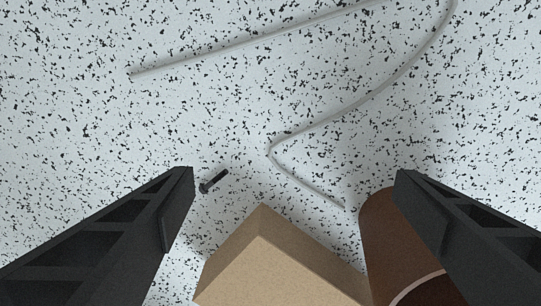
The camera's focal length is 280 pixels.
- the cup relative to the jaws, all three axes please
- For the tool tip to get to the cup, move it 6.4 cm to the right, 6.4 cm down and 3.0 cm forward.
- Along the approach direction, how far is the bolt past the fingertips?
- Projected onto the approach axis, the distance from the fingertips to the bolt comes to 11.1 cm.
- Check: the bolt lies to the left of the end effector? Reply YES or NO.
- YES
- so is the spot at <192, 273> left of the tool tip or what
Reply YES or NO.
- YES
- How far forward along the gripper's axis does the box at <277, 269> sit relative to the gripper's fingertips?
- Along the tool axis, the box sits beyond the tool tip by 7.0 cm.
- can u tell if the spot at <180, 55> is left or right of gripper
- With the gripper as reference, the spot at <180, 55> sits to the left.
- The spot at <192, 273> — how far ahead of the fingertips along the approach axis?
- The forward offset of the spot at <192, 273> from the gripper's fingertips along the tool axis is 11.8 cm.
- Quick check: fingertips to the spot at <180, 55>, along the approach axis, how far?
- In the gripper's forward direction, the gap from the tips to the spot at <180, 55> measures 11.9 cm.
